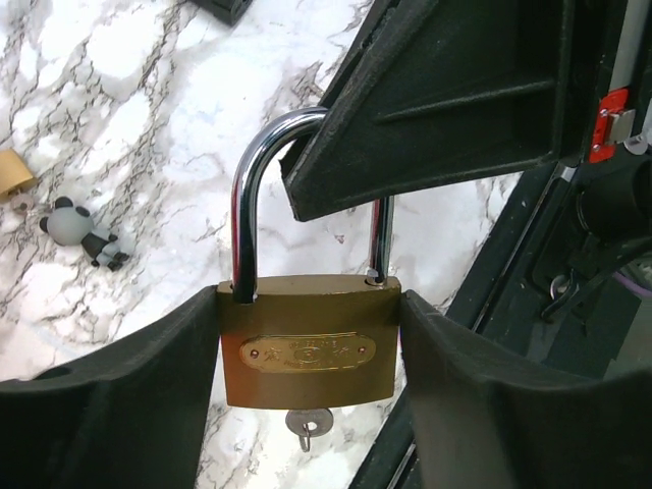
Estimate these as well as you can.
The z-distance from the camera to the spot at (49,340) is 10.5 inches.
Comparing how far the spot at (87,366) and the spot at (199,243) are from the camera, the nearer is the spot at (87,366).
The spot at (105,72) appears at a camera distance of 11.8 inches.
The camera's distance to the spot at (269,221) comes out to 12.3 inches.
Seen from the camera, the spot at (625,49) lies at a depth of 3.7 inches.
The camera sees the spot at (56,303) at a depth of 10.7 inches.
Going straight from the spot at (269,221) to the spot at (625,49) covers 9.8 inches.
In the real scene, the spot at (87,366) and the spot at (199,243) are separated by 8.8 inches, point to point.
